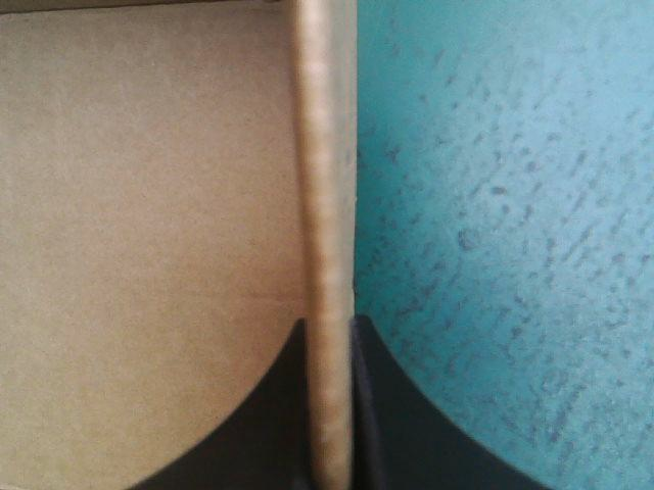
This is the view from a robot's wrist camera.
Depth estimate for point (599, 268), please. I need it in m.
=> 0.200m
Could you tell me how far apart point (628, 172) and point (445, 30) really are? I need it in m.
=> 0.094m
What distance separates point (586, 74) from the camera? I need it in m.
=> 0.204m
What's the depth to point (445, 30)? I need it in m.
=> 0.218m
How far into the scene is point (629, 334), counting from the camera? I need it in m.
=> 0.196m
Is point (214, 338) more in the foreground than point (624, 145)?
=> yes
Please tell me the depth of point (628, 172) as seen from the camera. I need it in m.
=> 0.199m
